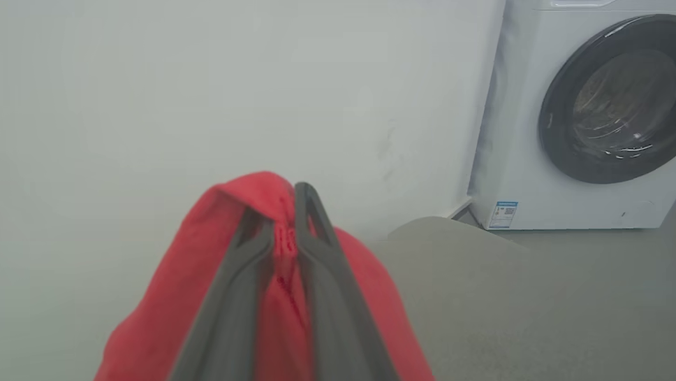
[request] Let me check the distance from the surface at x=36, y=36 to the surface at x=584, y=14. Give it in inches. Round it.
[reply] They're about 46 inches apart.
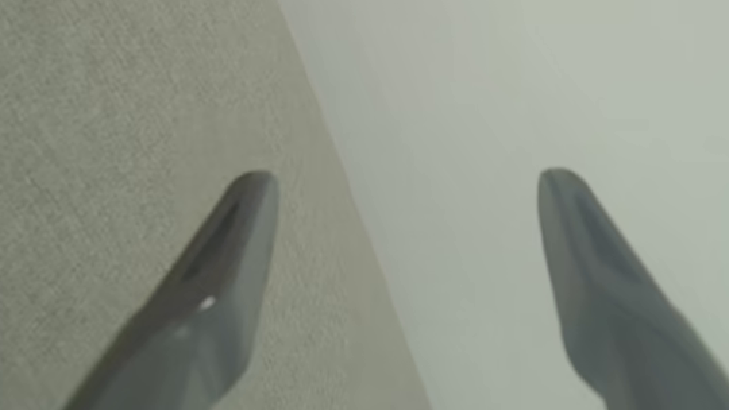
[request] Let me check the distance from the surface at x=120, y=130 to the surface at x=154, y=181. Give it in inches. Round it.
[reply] They're about 1 inch apart.
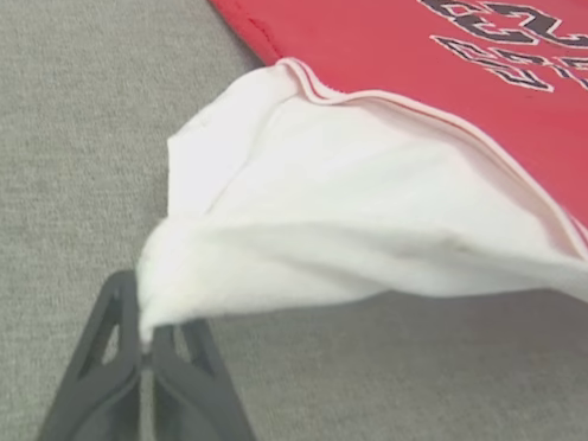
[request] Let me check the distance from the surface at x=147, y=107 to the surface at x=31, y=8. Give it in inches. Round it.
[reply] They're about 4 inches apart.
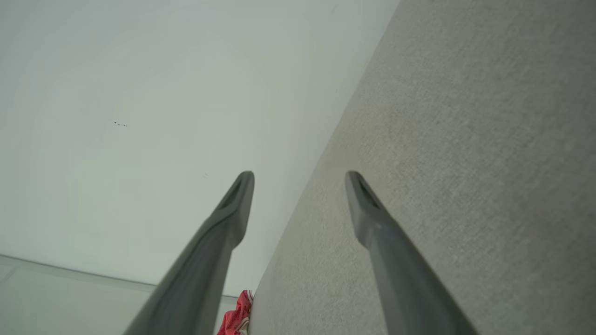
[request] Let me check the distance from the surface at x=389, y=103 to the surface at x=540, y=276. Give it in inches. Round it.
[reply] They're about 8 inches apart.
